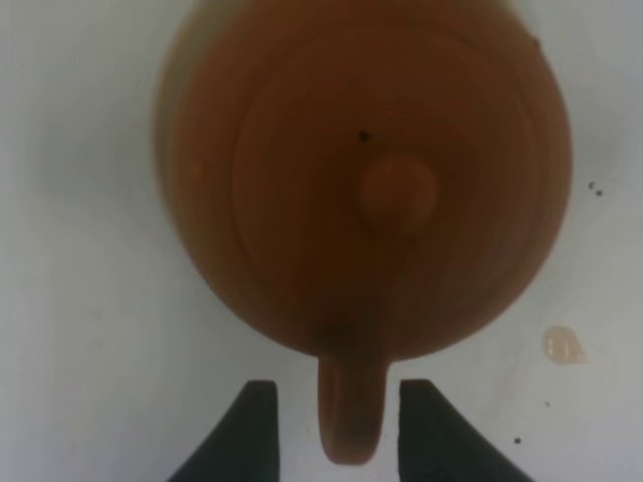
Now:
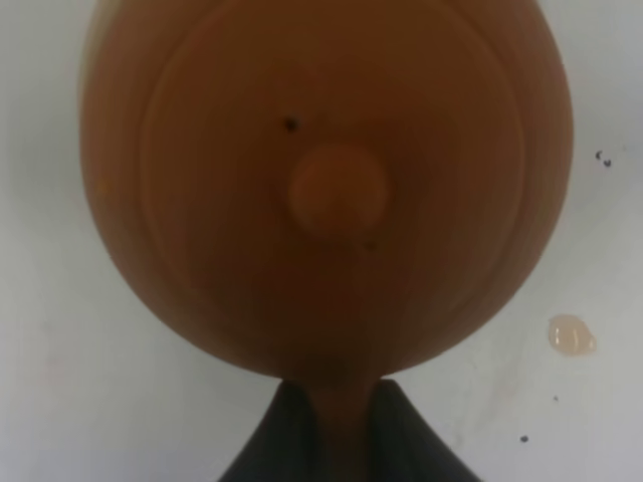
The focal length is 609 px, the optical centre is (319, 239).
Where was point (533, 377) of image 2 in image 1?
[529, 382]
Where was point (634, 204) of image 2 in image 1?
[622, 231]
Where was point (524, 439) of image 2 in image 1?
[518, 440]
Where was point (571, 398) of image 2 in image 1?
[561, 403]
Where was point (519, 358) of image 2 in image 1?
[517, 365]
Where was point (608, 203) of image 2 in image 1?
[600, 229]
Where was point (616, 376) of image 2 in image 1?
[601, 384]
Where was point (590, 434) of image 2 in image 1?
[577, 437]
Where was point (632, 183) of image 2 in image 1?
[621, 212]
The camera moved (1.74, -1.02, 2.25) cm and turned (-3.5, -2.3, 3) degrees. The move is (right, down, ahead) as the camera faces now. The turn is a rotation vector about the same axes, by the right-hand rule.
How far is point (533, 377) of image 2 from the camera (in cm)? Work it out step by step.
In image 1: (529, 382)
Lens distortion: small
With the camera's turn undone = (529, 382) rotated by (3.5, 2.3, -3) degrees = (560, 333)
Disparity in y = 333 - 377 = -44 px
Pixels from centre = 333 - 239 = 94 px
Depth = (focal length · move down - pixels from centre · move ahead) / disparity = (609 · (-1.02) - 94 · 2.25) / (-44) = (-621.18 - 211.5) / (-44) = -832.68 / (-44) = 18.9 cm
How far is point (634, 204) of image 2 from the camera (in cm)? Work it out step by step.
In image 1: (622, 231)
Lens distortion: small
With the camera's turn undone = (622, 231) rotated by (3.5, 2.3, -3) degrees = (652, 176)
Disparity in y = 176 - 204 = -28 px
Pixels from centre = 176 - 239 = -63 px
Depth = (focal length · move down - pixels from centre · move ahead) / disparity = (609 · (-1.02) - (-63) · 2.25) / (-28) = (-621.18 - (-141.75)) / (-28) = -479.43 / (-28) = 17.1 cm
